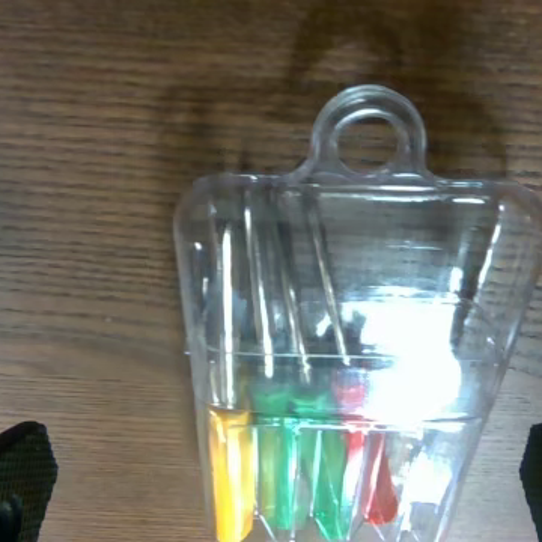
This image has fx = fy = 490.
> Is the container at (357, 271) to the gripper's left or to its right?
Right
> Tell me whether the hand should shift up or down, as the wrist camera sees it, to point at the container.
Up
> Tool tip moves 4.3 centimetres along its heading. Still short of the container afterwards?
No
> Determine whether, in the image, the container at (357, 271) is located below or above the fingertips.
Above
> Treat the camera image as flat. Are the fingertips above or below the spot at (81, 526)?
Above
